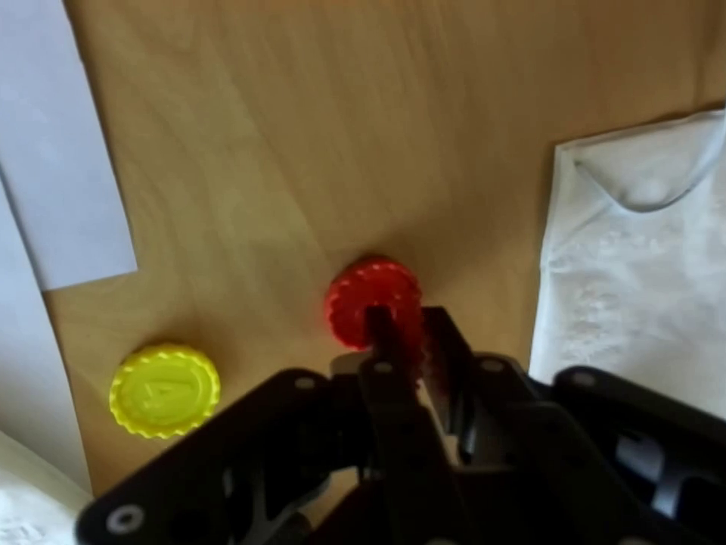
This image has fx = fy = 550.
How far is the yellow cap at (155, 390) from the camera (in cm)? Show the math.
Real size: about 3.1 cm
Opposite edges: (110, 388), (220, 393)
Apparent size = sqrt((220 - 110)^2 + (393 - 388)^2) = 110 px
Depth = focal length * real size / apparent size = 550 * 3.1 / 110 = 15.5 cm
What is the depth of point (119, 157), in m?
0.133
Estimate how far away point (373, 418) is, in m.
0.100
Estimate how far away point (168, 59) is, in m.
0.127
